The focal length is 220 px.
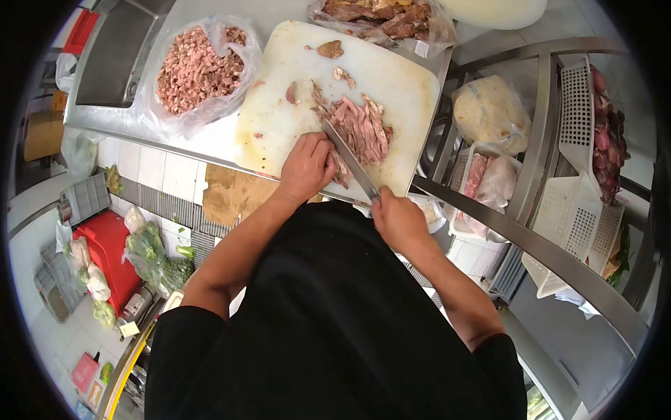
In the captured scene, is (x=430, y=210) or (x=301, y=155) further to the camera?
(x=430, y=210)

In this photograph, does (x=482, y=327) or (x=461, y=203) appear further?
(x=461, y=203)

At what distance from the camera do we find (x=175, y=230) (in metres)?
1.388

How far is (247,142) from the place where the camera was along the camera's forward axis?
404 millimetres

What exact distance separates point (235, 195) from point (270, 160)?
105.0cm

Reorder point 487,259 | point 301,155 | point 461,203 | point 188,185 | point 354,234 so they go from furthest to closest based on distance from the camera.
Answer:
point 487,259
point 188,185
point 461,203
point 354,234
point 301,155

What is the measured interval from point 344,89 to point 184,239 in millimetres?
1639

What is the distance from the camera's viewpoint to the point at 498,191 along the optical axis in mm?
505

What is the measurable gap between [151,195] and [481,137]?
2.072 m

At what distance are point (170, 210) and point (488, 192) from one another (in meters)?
1.942

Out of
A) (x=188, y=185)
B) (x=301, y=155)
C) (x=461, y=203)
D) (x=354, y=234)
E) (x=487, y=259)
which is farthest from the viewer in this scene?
(x=487, y=259)

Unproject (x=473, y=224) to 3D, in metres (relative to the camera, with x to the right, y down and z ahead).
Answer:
(0.445, 0.047, 0.599)

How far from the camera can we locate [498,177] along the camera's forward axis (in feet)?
1.636

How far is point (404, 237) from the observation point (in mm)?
323

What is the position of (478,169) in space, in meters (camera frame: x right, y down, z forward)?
(0.433, -0.124, 0.547)

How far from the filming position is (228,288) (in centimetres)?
29.3

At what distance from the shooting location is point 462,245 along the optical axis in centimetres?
168.4

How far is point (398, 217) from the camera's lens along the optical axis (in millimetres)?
329

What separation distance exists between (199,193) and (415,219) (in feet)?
4.767

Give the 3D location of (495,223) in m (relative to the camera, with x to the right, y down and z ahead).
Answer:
(0.346, 0.029, 0.375)

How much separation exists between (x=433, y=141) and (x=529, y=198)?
26.78 inches

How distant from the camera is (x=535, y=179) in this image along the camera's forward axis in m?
0.288

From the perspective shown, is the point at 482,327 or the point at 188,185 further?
the point at 188,185
